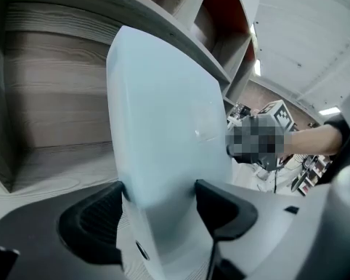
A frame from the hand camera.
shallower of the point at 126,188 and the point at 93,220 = the point at 93,220
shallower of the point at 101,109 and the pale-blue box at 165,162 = the pale-blue box at 165,162
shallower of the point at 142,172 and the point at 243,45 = the point at 142,172
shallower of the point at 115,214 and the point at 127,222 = the point at 115,214
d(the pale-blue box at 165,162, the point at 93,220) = 2.2 in
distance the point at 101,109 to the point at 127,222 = 10.9 in
